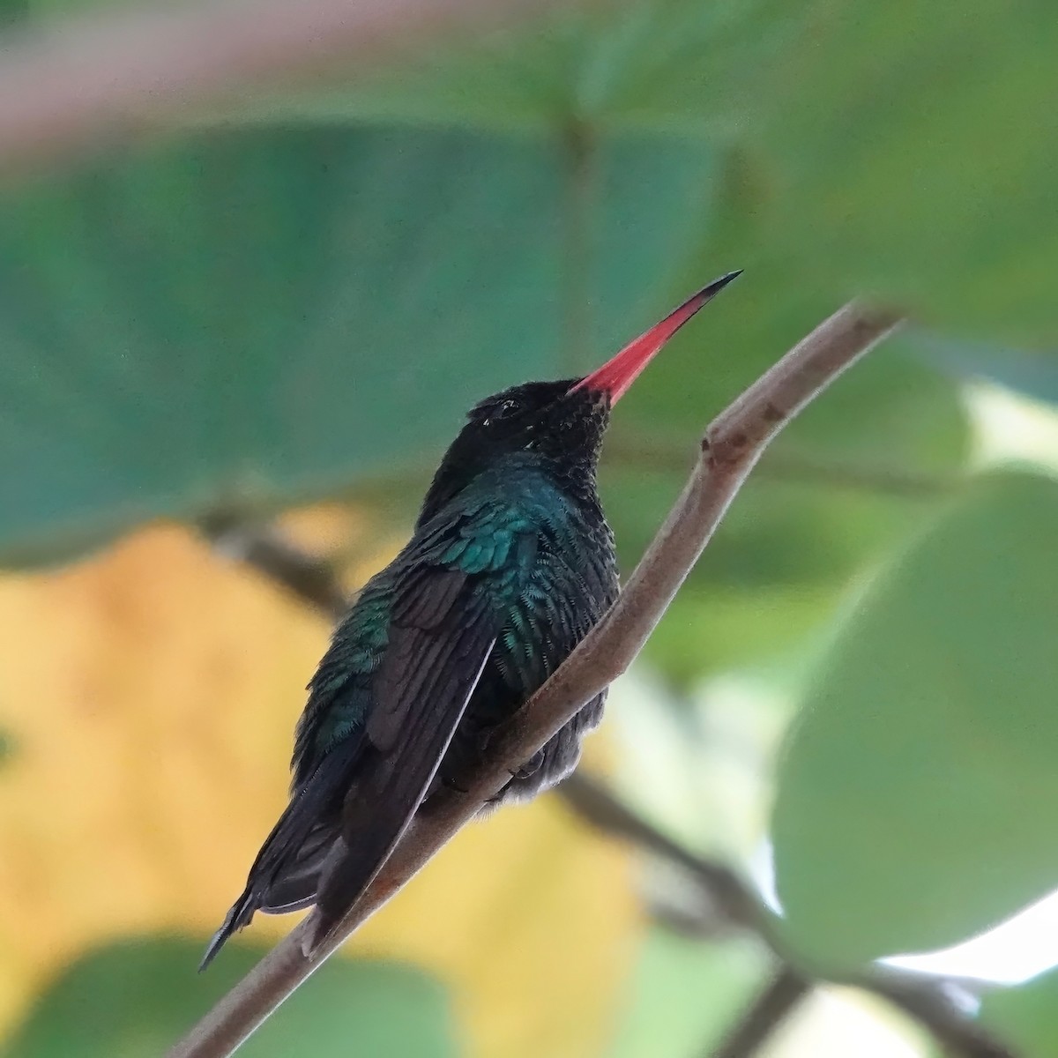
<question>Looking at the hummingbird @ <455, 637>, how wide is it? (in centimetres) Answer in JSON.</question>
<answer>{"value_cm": 2.9}</answer>
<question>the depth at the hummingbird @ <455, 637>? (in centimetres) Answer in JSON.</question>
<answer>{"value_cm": 19.2}</answer>
